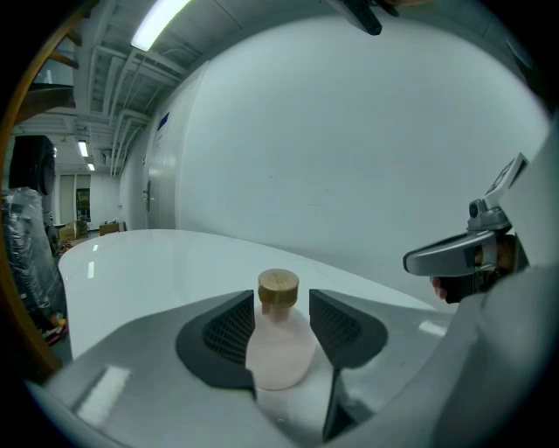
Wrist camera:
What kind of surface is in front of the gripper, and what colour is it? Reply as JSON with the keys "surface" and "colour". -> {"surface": "table", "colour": "white"}
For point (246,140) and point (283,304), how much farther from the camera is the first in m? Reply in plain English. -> Relative to the camera, point (246,140) is deeper than point (283,304) by 0.389m.
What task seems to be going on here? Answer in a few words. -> Gripping a wooden-capped object
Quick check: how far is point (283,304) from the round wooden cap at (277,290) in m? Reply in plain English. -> Measured in 3D, the distance from point (283,304) to the round wooden cap at (277,290) is 0.013m.
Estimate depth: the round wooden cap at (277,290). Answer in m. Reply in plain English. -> The distance between the lens and the round wooden cap at (277,290) is 0.082m.
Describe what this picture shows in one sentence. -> A wide-angle view from a gripper shows its dark ridged fingers around a pale object with a round wooden top, with a white table, a white wall and another gripper-like device on the right.
